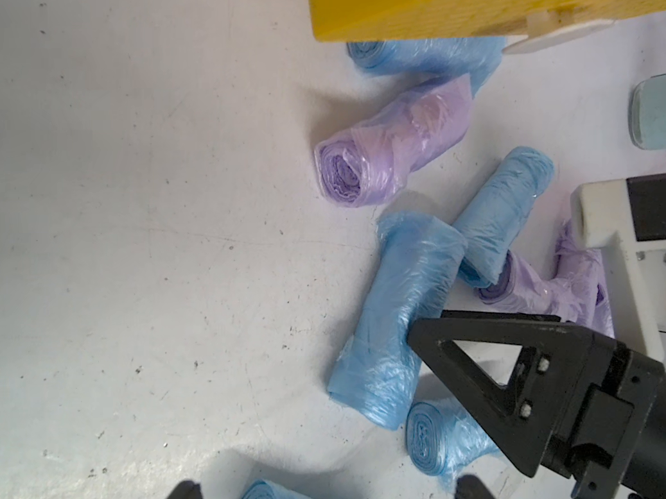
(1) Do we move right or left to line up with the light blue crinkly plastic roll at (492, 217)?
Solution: right
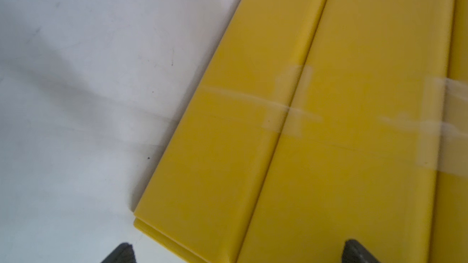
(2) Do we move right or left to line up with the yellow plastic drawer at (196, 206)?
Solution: left
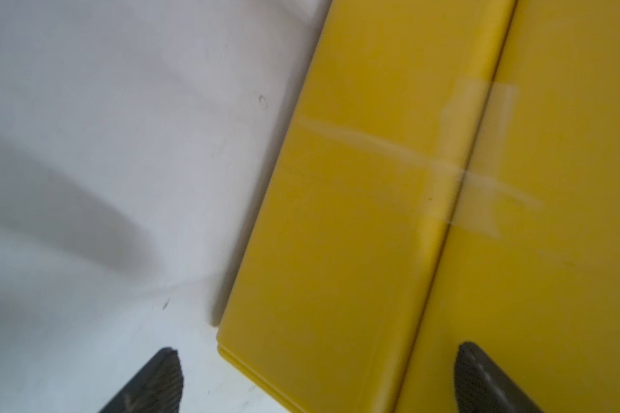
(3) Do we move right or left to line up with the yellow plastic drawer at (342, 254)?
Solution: right
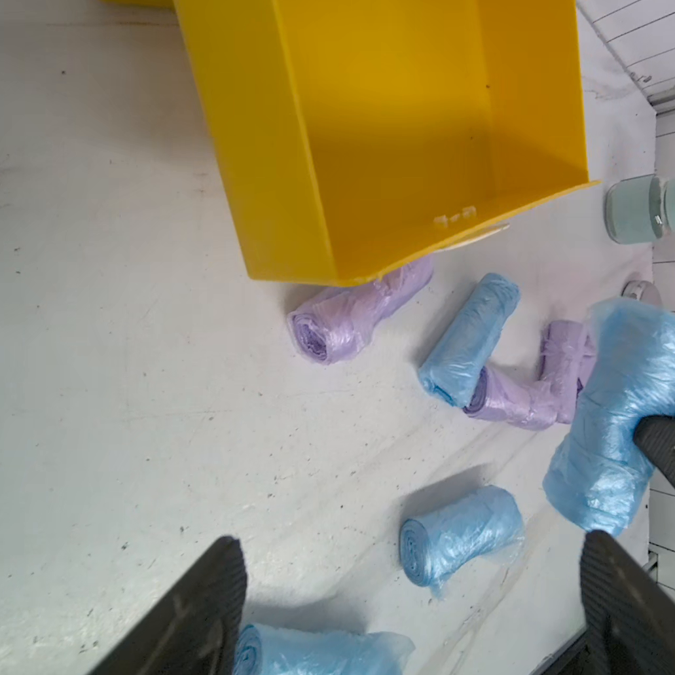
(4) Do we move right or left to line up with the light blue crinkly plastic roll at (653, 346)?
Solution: right
